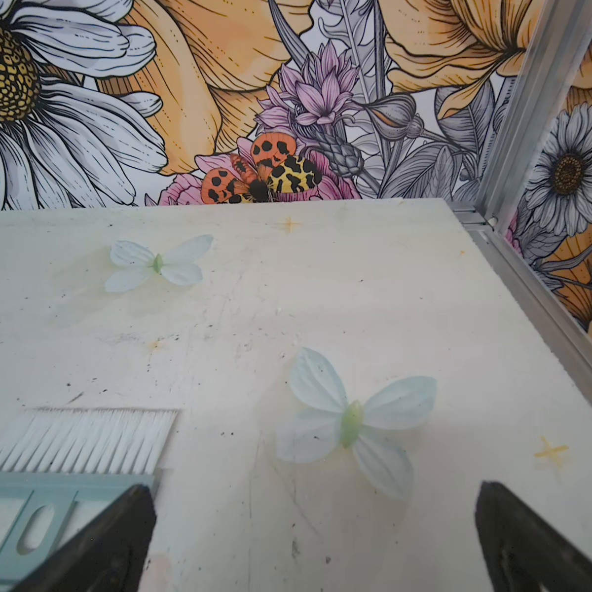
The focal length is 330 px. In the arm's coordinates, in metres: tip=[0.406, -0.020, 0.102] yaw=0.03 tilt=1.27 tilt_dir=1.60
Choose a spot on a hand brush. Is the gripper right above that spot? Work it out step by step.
Hand brush: pixel (69, 457)
Where the gripper would land: (311, 577)
Gap right in the image ≈ -0.145 m
Gap up in the image ≈ 0.056 m
Image right, in the arm's axes = (cos(yaw), sin(yaw)) = (cos(0.03), sin(0.03)) = (1.000, 0.030)
Image up, in the arm's axes = (-sin(yaw), cos(yaw)) = (-0.030, 1.000)
Move = gap right × image right + gap up × image up = -0.145 × (1.000, 0.030) + 0.056 × (-0.030, 1.000) = (-0.147, 0.052) m
New position = tip + move = (0.406, -0.020) + (-0.147, 0.052) = (0.259, 0.032) m
Length of the move = √((-0.147)² + 0.052²) = 0.156 m
Lined up (within 0.02 m)? 0.156 ≥ 0.02, so no
